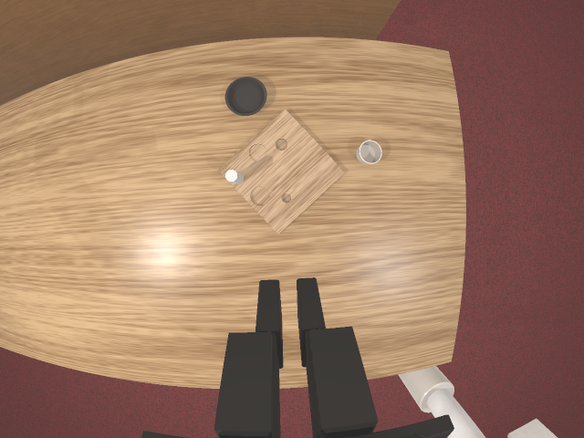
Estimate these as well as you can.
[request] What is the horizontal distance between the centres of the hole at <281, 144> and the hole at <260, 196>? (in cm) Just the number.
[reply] 9
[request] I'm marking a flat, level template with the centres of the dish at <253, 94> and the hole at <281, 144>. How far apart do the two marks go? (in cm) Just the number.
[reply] 10
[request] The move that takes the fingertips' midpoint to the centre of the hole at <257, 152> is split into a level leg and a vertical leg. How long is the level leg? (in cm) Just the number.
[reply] 12
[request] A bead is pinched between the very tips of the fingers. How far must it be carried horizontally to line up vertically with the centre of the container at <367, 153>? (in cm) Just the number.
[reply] 18
